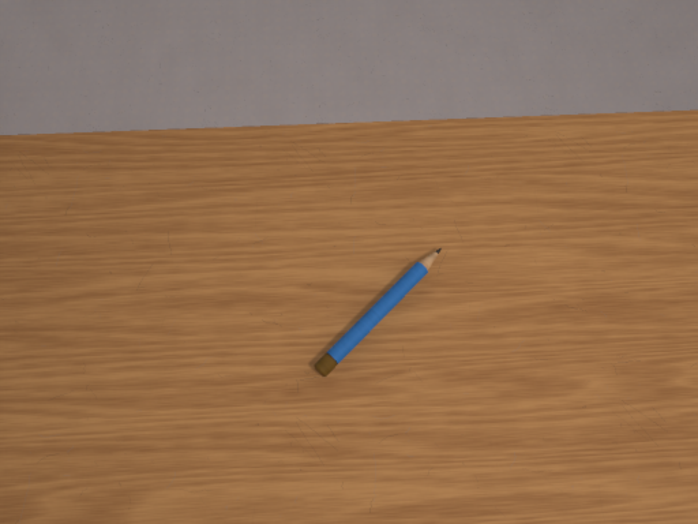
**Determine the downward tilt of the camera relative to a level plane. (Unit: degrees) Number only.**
67

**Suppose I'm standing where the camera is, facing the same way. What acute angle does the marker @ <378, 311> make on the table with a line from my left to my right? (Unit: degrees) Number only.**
46

